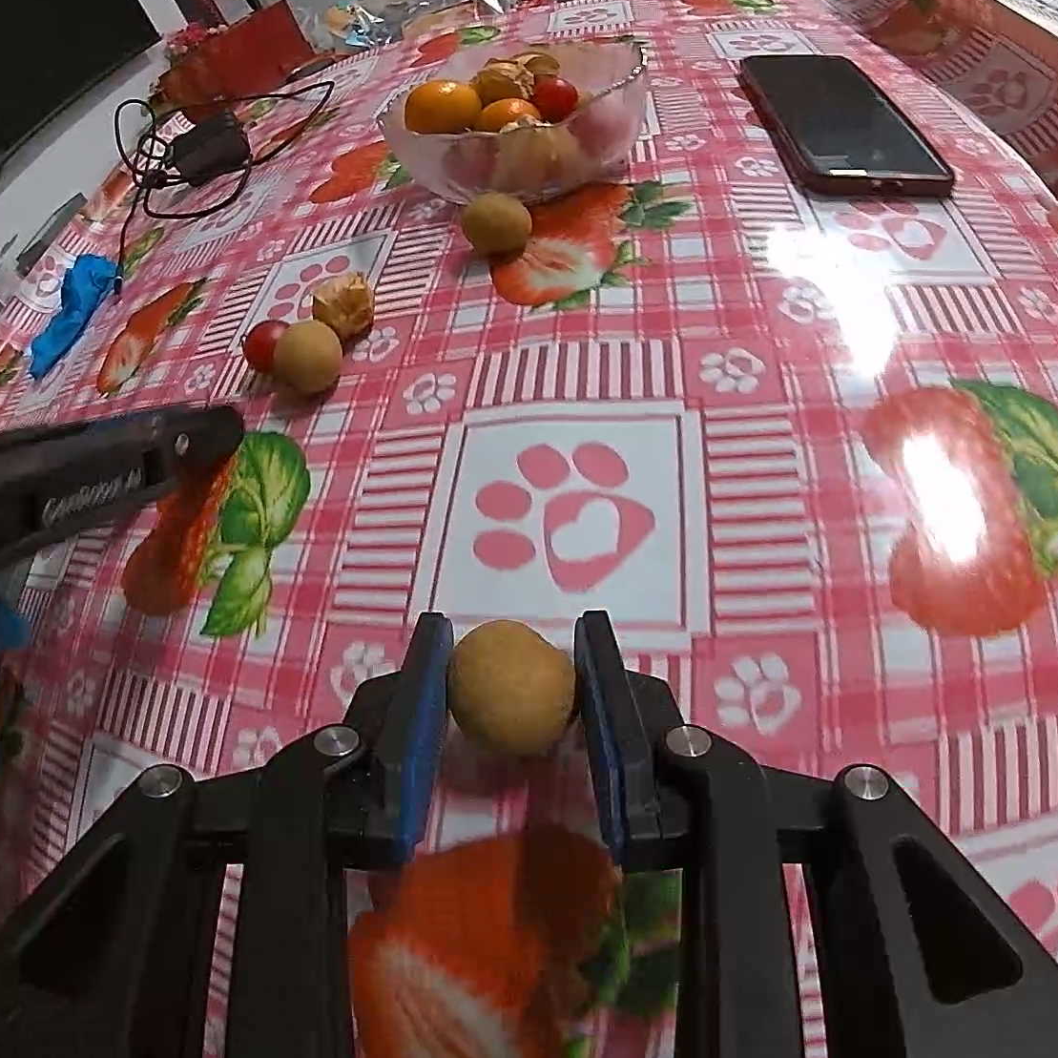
distance camera to the round brown fruit at (509, 680) (m) ... 0.102
width (the round brown fruit at (509, 680)) (m) ... 0.025
